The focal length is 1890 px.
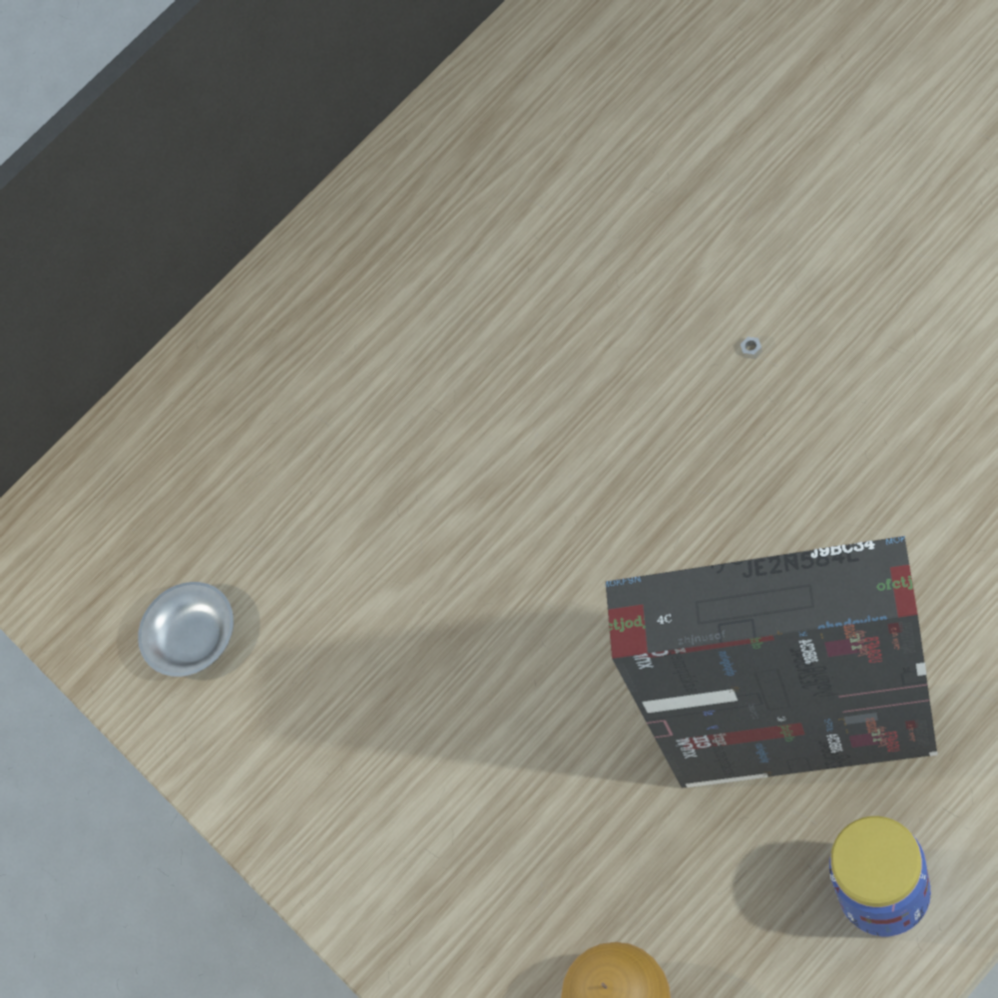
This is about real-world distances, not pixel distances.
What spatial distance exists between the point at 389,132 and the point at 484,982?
0.821m

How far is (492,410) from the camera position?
164.7 centimetres

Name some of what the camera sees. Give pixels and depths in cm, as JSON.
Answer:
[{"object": "jar", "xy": [880, 876], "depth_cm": 129.3}, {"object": "box", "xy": [776, 662], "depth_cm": 123.4}]

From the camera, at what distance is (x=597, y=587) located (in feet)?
5.076

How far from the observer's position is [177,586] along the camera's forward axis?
1.622 m

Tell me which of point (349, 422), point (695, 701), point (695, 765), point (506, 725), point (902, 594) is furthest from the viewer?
point (349, 422)

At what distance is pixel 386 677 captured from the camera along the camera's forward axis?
5.115 feet

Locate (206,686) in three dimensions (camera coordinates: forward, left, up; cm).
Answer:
(159.7, 24.8, -15.8)

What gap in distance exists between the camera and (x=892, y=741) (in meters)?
1.382

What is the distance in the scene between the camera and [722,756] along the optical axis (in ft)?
4.574

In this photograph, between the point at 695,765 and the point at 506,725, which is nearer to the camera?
the point at 695,765

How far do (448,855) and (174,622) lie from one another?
13.08 inches

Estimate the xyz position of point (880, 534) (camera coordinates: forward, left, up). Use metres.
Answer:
(1.506, -0.305, -0.028)

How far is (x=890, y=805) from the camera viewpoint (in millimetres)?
1409

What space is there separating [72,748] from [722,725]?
1264 mm

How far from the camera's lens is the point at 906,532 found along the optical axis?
1.501 meters

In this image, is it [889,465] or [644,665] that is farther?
[889,465]

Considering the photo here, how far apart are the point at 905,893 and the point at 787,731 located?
0.460ft
